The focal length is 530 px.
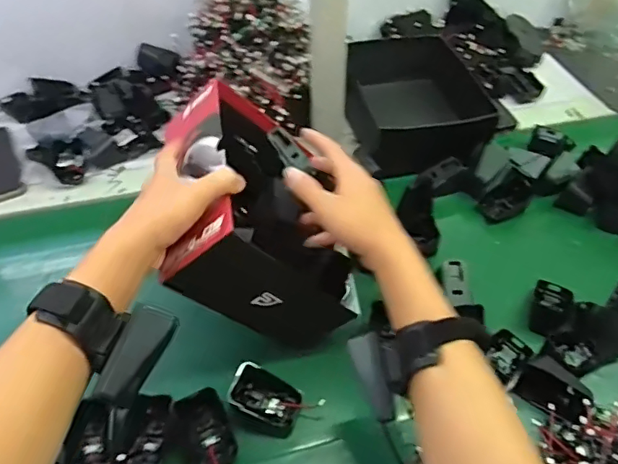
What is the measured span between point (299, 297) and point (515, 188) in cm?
35.7

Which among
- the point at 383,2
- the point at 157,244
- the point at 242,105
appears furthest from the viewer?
the point at 383,2

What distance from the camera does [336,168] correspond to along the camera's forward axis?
496 millimetres

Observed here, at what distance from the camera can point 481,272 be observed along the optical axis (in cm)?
67.3

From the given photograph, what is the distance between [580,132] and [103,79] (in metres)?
0.80

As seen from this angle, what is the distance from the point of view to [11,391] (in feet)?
1.08

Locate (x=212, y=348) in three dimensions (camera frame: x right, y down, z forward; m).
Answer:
(-0.119, 0.144, 0.663)

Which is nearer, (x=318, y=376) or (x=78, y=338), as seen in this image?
(x=78, y=338)

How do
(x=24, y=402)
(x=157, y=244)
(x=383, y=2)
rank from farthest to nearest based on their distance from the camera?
(x=383, y=2)
(x=157, y=244)
(x=24, y=402)

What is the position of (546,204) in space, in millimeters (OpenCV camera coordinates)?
(334, -38, 730)

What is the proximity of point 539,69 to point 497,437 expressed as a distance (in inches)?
31.95

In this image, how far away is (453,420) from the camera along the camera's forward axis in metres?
0.35

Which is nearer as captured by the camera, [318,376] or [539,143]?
[318,376]

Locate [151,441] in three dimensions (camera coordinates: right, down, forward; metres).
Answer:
(-0.148, 0.199, 0.510)

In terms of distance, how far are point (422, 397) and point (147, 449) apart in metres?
0.28

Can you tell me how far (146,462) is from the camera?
0.50 meters

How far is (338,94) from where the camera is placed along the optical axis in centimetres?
72.8

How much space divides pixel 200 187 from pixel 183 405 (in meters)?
0.21

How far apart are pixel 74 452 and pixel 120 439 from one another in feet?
0.14

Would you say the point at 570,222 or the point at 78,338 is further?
the point at 570,222

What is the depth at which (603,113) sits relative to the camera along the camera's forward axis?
2.811 feet

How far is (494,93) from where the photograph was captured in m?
0.91

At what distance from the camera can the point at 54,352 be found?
1.131 feet
